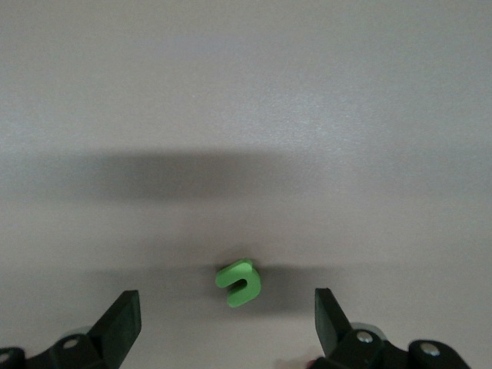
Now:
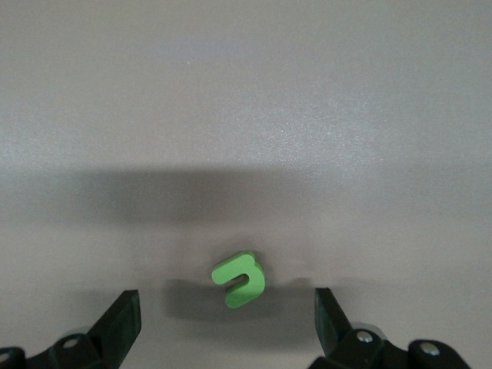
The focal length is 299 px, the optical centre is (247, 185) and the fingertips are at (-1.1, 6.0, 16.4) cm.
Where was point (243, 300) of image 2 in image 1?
[242, 301]
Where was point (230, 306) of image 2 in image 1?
[231, 305]
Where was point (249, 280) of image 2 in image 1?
[247, 284]
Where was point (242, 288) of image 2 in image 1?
[241, 291]
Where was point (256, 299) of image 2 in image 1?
[253, 299]
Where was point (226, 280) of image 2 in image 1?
[227, 284]
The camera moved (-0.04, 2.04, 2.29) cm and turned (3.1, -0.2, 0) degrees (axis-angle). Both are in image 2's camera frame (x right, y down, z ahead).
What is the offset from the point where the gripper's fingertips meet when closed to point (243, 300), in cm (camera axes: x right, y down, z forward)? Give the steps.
Match in image 1: (242, 301)
Lens distortion: small
Corrected for the turn = (242, 301) rotated by (-3.1, 0.2, 0) degrees = (243, 320)
Disparity in y = 320 - 300 = 20 px
Pixels from centre = 320 - 185 = 135 px
Depth = (focal length · move down - pixels from centre · move ahead) / disparity = (299 · 2.04 - 135 · 2.29) / 20 = (609.96 - 309.15) / 20 = 300.81 / 20 = 15.0 cm
Right of the camera = (x - centre x) · depth / focal length = (243 - 247) · 15.0 / 299 = -0.2 cm
Down from the camera = (y - centre y) · depth / focal length = (300 - 185) · 15.0 / 299 = 5.8 cm
From the fingertips = (right, down, depth) - fingertips = (-0.2, 5.8, 15.0) - (-1.1, 6.0, 16.4) = (0.9, -0.2, -1.4) cm
Between the fingers? yes
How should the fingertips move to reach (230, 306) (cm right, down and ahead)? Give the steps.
Match in image 1: (231, 305)
Lens distortion: small
Corrected for the turn = (231, 305) rotated by (-3.1, 0.2, 0) degrees = (232, 324)
Disparity in y = 324 - 306 = 18 px
Pixels from centre = 324 - 185 = 139 px
Depth = (focal length · move down - pixels from centre · move ahead) / disparity = (299 · 2.04 - 139 · 2.29) / 18 = (609.96 - 318.31) / 18 = 291.65 / 18 = 16.2 cm
Right of the camera = (x - centre x) · depth / focal length = (230 - 247) · 16.2 / 299 = -0.9 cm
Down from the camera = (y - centre y) · depth / focal length = (306 - 185) · 16.2 / 299 = 6.6 cm
From the fingertips = (right, down, depth) - fingertips = (-0.9, 6.6, 16.2) - (-1.1, 6.0, 16.4) = (0.2, 0.6, -0.2) cm
Between the fingers? yes
